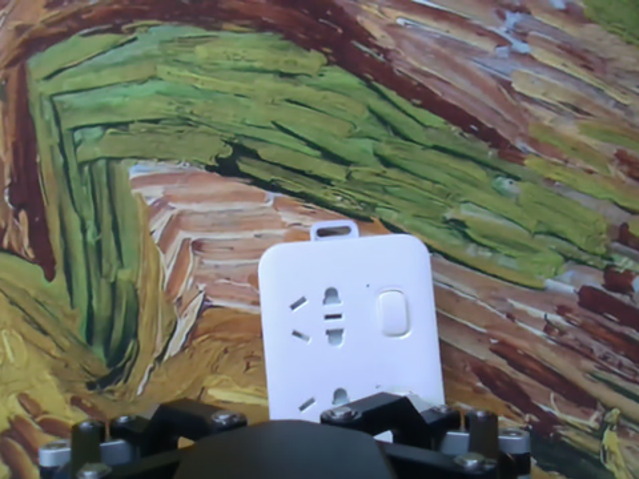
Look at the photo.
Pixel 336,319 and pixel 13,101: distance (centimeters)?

17.3 cm

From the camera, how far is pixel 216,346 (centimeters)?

27.0 cm

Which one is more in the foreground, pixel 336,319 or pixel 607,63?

pixel 336,319

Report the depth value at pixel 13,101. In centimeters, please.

26.4 cm

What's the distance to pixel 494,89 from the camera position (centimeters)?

28.2 cm

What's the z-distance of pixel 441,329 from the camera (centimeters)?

27.9 cm

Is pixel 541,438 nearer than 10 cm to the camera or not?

no

